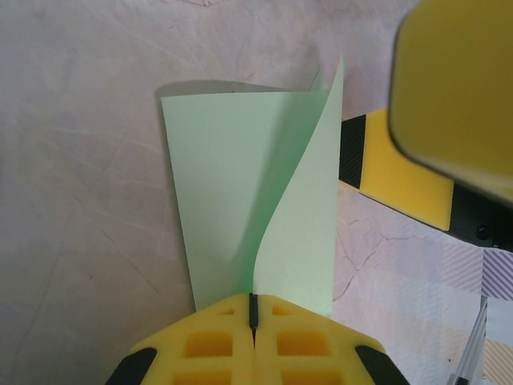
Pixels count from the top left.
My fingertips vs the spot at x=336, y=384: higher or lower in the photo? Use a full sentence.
In the photo, the fingertips appear higher than the spot at x=336, y=384.
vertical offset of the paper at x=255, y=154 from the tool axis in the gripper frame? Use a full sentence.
For the arm to point straight at the paper at x=255, y=154, its up/down shift in the gripper's own frame is 4.1 cm up.
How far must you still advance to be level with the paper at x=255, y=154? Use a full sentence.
Along the tool axis, the paper at x=255, y=154 sits beyond the tool tip by 2.3 cm.
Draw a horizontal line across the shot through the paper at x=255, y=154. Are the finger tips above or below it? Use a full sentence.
In the shot, the finger tips are below the paper at x=255, y=154.
